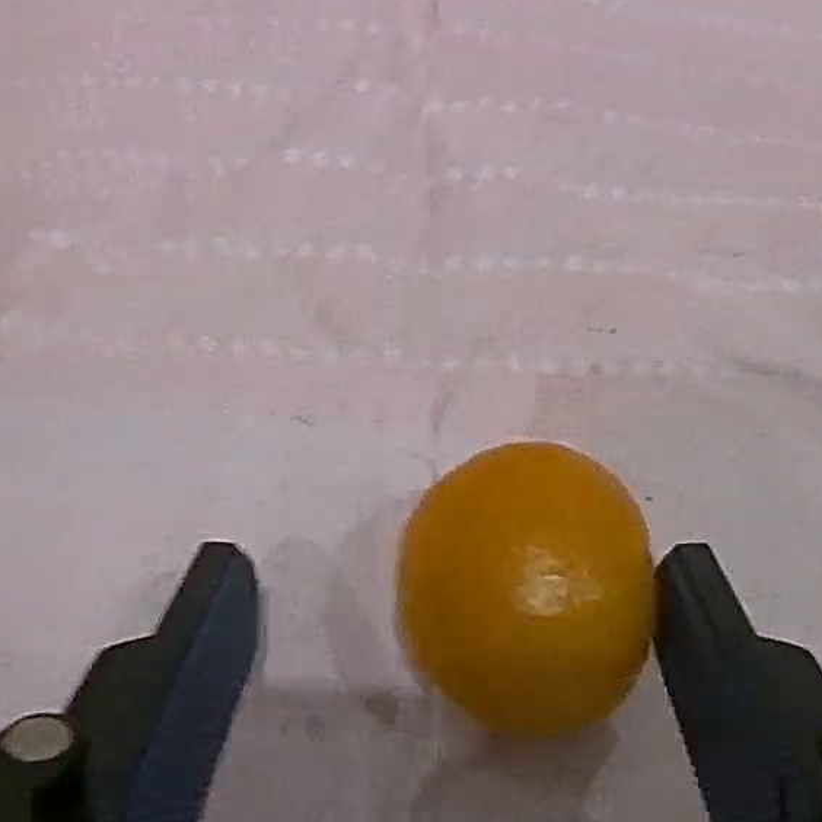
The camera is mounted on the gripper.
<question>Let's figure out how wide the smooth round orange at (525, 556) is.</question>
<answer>~33 mm</answer>
